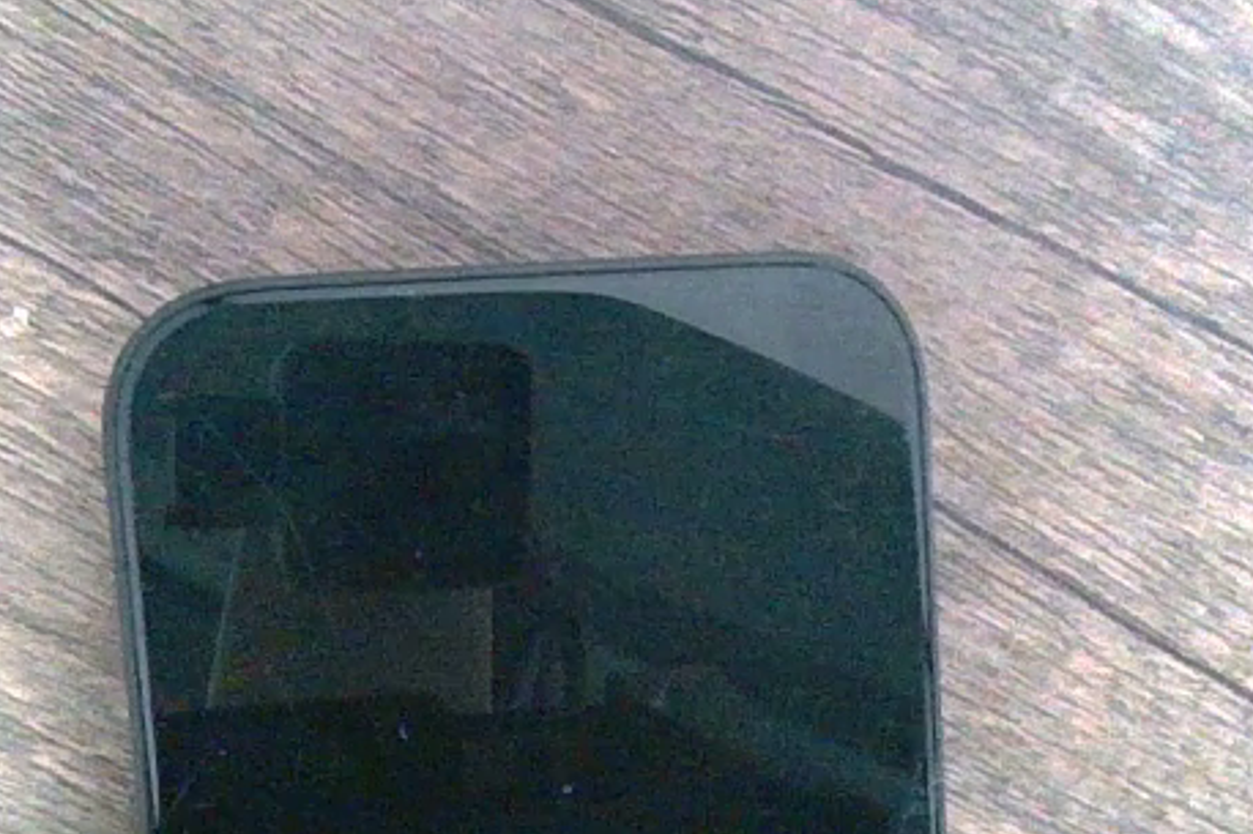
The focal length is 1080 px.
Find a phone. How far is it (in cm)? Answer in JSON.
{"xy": [526, 586], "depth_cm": 9.1}
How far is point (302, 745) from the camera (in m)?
0.090
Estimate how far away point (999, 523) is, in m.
0.106
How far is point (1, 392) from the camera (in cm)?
9.3
